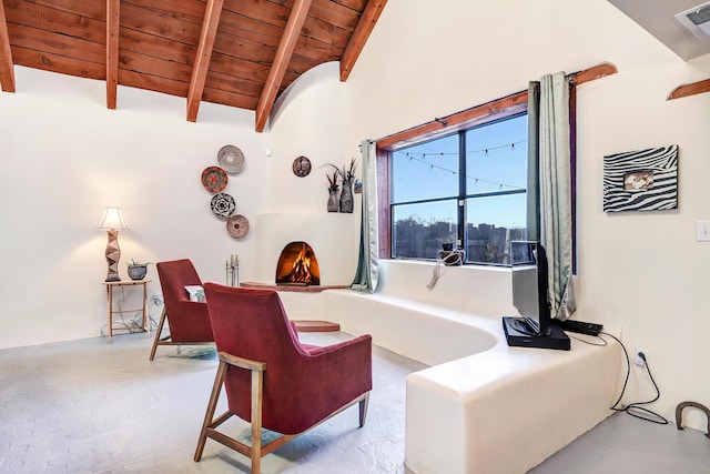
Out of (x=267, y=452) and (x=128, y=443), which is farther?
(x=128, y=443)

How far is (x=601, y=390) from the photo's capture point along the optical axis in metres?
2.32

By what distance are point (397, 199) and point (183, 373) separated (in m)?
3.06

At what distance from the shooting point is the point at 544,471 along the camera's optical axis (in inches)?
72.6

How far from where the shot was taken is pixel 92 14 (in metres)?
4.01

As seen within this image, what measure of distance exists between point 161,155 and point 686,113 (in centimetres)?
527

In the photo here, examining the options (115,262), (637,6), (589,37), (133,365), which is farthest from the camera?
(115,262)

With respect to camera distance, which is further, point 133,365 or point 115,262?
point 115,262

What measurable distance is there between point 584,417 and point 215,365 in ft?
9.36

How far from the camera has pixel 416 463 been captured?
1.81 meters

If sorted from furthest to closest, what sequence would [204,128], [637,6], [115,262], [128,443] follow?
[204,128] → [115,262] → [128,443] → [637,6]

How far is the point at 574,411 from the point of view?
2127mm

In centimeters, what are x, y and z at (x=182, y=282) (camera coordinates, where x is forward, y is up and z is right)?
(374, -46, -175)

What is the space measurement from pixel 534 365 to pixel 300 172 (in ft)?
13.4

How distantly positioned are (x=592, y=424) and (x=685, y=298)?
0.96 meters

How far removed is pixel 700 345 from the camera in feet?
7.27

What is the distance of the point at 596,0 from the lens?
8.72 ft

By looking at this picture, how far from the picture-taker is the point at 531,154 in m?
2.93

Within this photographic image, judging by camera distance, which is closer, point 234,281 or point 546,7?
point 546,7

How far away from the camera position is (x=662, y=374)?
236 cm

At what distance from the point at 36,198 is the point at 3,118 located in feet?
2.92

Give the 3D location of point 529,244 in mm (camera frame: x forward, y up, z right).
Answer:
(2410, -51, 1141)

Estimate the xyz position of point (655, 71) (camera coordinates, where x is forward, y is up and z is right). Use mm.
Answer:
(2391, 1071, 1944)
